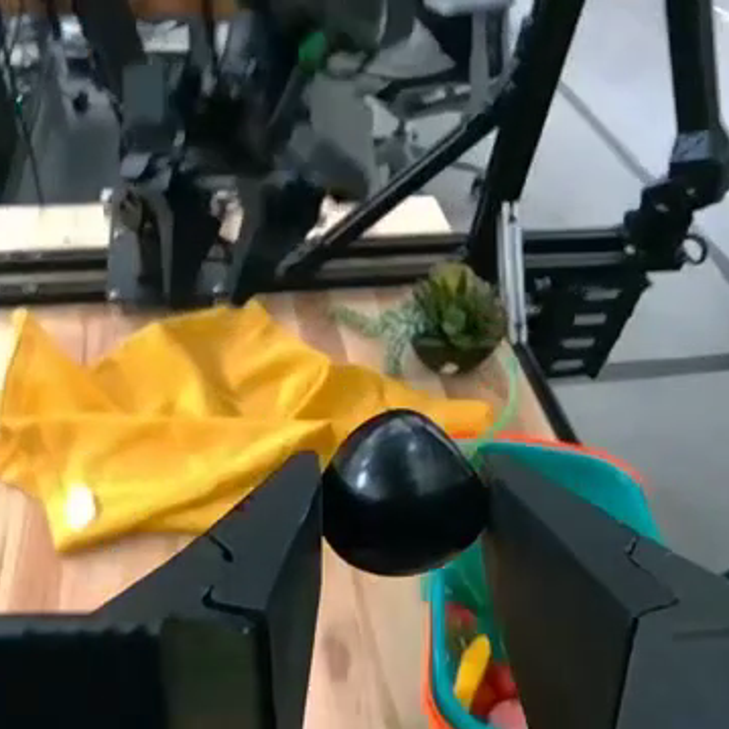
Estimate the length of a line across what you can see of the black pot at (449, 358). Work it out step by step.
Physical size ≈ 6.9 cm
Edges: (415, 352), (484, 361)
Size in the image = √((484 - 415)² + (361 - 352)²) = 70 px
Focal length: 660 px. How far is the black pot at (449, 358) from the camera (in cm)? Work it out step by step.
Depth = focal length · physical size / size in the image = 660 · 6.9 / 70 = 65.1 cm
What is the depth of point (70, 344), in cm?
66.6
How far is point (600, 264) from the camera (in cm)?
82.8
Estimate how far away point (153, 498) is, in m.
0.532
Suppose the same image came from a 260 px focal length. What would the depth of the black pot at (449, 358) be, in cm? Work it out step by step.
Depth = focal length · physical size / size in the image = 260 · 6.9 / 70 = 25.6 cm
